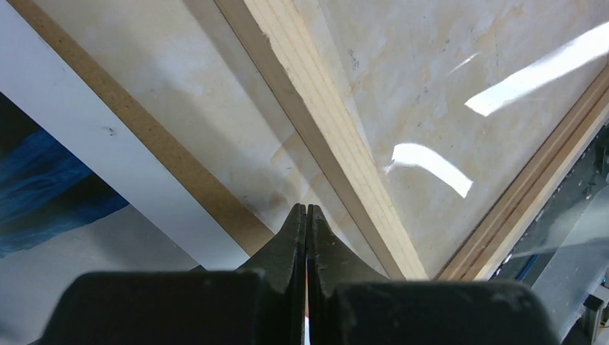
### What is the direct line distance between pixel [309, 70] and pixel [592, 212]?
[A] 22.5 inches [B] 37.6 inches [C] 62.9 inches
[A]

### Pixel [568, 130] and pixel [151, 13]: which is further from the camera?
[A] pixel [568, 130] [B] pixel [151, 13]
[A]

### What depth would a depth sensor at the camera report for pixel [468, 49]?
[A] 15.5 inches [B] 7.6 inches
[B]

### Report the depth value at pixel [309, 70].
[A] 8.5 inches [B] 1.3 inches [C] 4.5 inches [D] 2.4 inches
[C]

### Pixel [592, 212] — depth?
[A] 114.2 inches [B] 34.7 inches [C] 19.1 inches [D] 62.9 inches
[C]

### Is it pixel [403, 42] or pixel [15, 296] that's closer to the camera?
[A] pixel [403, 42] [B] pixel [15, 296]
[B]

